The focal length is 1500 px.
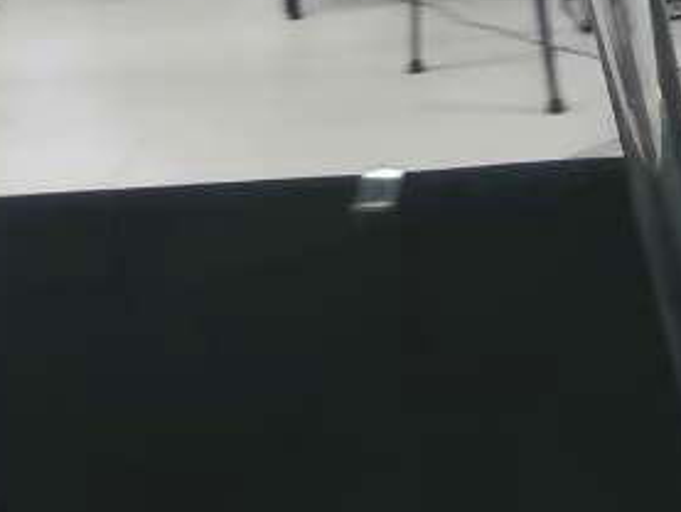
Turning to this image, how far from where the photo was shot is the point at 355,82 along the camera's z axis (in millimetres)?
2825

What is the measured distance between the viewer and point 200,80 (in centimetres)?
297.3

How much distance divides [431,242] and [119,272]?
0.533 feet

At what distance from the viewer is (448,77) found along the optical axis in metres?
2.77

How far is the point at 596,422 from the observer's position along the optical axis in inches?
23.83

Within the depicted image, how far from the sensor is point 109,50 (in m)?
3.21

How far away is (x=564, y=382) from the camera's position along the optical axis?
631mm

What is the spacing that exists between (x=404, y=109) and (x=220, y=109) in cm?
37.4

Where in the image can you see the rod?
[674, 254]

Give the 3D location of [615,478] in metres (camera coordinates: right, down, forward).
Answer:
(0.102, 0.082, 0.574)

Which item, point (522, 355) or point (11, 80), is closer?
point (522, 355)

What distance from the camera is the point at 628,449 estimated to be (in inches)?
23.17

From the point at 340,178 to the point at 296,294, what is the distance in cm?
12.0

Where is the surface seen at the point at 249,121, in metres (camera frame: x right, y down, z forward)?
(-0.168, -0.248, 2.764)

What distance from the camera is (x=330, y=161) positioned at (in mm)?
2573

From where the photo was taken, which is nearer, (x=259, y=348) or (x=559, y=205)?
(x=259, y=348)

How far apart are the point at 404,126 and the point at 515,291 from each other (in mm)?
1951
